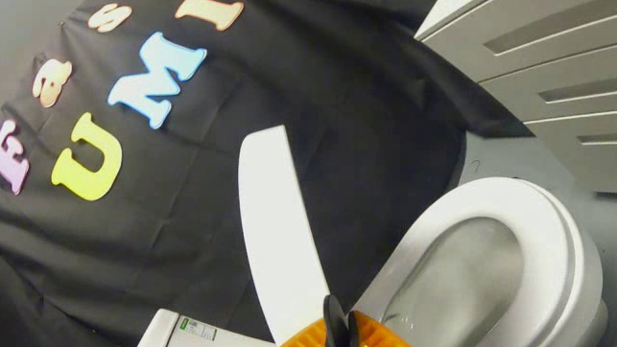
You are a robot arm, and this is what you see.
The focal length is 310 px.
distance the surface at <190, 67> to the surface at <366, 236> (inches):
37.1
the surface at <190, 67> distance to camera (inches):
41.1
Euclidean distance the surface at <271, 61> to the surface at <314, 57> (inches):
6.4
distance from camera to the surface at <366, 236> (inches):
41.3
